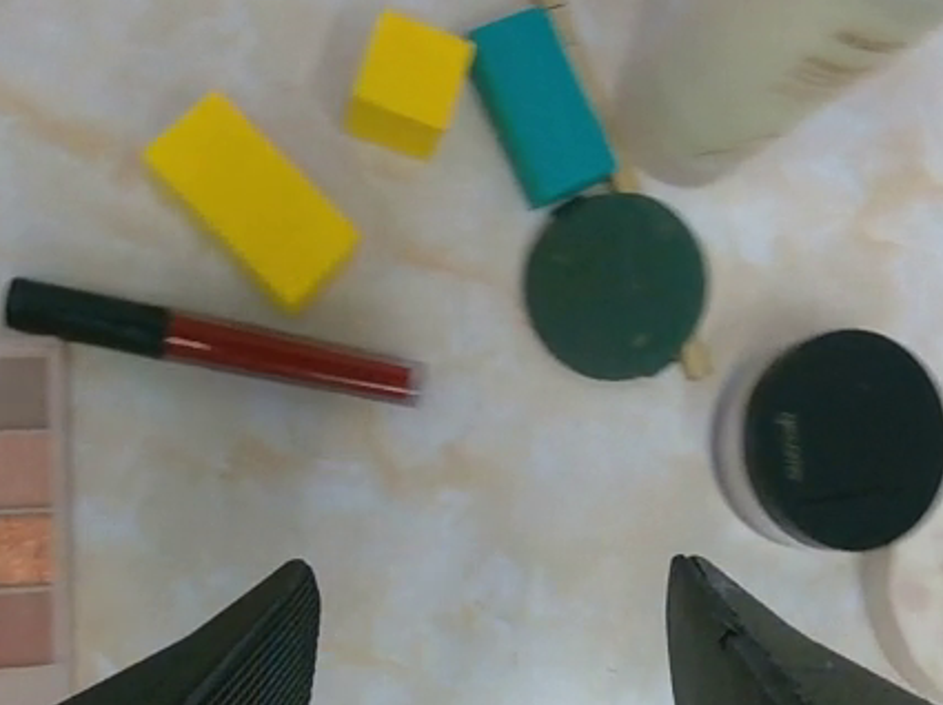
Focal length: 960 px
- Tell me which of the white bottle located at (819,1) and the lip gloss tube located at (56,311) is more distant from the lens. Tell me briefly.
- That's the lip gloss tube.
- What is the longest dimension of the teal block located at (533,96)? Tell me briefly.
- 5.1 centimeters end to end.
- Between the white bottle located at (819,1) and the teal block located at (533,96), how far is it? Tell me briefly.
- I get 9.1 centimeters.
- In the real world, how wide is the teal block located at (533,96)? Tell me briefly.
- Best guess: 2.6 centimeters.
